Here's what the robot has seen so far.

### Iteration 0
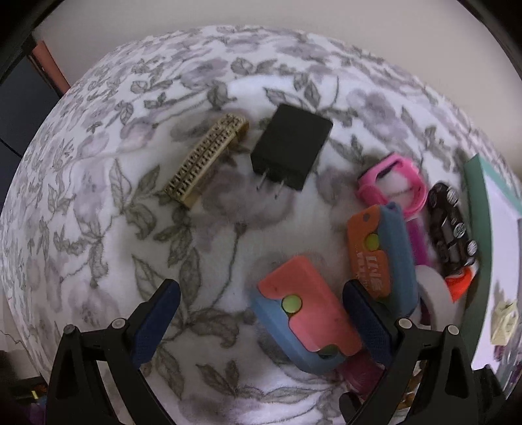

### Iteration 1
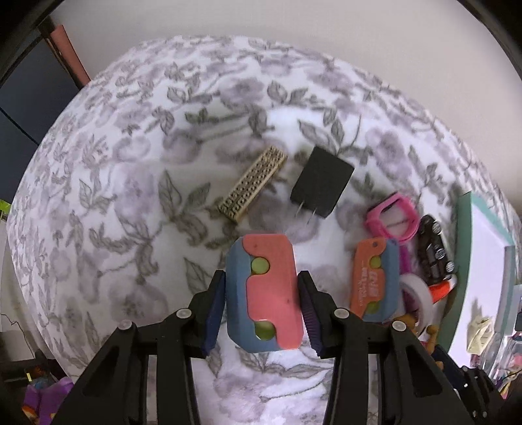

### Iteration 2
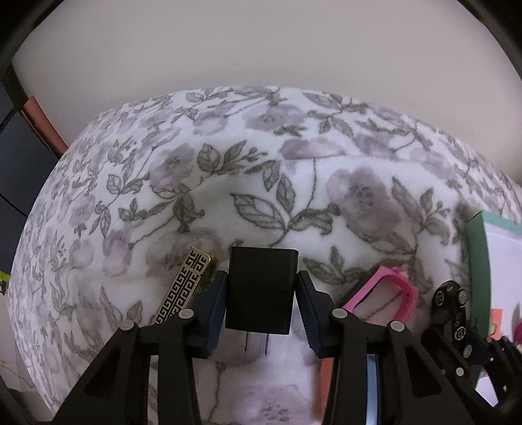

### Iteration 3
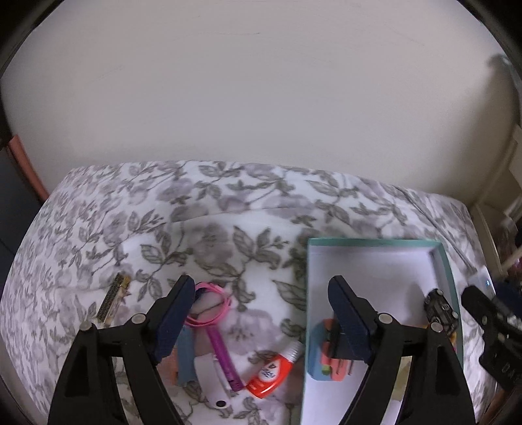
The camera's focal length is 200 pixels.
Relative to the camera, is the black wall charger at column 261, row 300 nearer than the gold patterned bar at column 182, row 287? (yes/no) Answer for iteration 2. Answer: Yes
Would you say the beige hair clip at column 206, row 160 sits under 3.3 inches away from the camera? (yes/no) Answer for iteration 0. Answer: No
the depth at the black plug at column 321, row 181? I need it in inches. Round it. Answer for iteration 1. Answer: The estimated depth of the black plug at column 321, row 181 from the camera is 6 inches.
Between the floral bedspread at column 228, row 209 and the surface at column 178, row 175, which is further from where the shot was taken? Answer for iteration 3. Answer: Checking the surface at column 178, row 175 against the floral bedspread at column 228, row 209, the farther from the camera turns out to be the surface at column 178, row 175.
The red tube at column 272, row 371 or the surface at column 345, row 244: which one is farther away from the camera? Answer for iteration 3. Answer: Comparing how far the red tube at column 272, row 371 and the surface at column 345, row 244 are from the camera, the farther is the surface at column 345, row 244.
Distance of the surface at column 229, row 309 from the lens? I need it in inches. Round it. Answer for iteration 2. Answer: Relative to the camera, the surface at column 229, row 309 sits at a depth of 4 inches.
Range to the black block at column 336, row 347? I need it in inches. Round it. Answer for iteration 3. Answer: The range from the camera to the black block at column 336, row 347 is 6 inches.
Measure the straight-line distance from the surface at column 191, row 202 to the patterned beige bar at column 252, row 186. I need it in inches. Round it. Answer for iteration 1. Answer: Measured in 3D, the distance from the surface at column 191, row 202 to the patterned beige bar at column 252, row 186 is 2 inches.
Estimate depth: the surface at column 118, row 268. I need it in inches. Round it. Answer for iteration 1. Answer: The depth of the surface at column 118, row 268 is 6 inches.
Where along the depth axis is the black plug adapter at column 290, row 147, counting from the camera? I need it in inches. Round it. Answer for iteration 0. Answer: Relative to the camera, the black plug adapter at column 290, row 147 sits at a depth of 5 inches.
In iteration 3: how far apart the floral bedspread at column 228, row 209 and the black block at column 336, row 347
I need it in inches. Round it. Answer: The real-world distance between the floral bedspread at column 228, row 209 and the black block at column 336, row 347 is approximately 9 inches.
